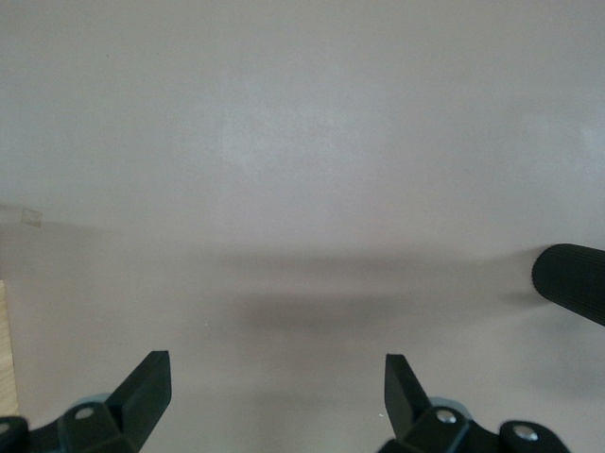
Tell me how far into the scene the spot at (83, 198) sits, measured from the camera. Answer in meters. around 0.535 m
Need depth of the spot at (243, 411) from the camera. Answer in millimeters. around 581 mm
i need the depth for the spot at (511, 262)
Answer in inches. around 22.2 in
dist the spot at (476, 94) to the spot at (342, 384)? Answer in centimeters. around 48.8 cm
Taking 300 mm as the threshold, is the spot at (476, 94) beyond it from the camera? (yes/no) yes
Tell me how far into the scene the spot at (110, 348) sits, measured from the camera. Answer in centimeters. around 56.3 cm
